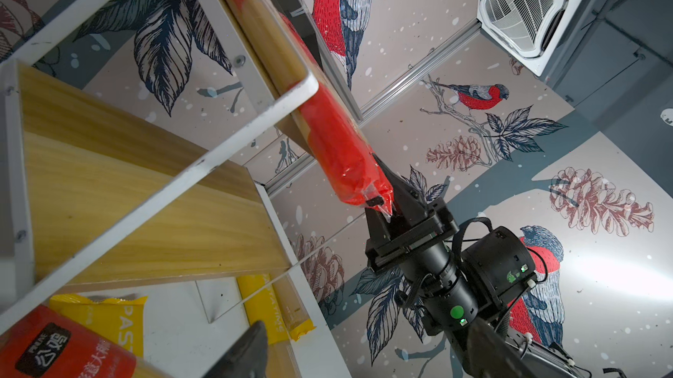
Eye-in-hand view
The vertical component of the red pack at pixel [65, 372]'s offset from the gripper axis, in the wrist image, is 0.14 m down.
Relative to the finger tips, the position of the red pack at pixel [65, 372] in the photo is lower.
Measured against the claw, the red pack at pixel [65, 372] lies left.
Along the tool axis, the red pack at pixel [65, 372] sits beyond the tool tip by 0.07 m.
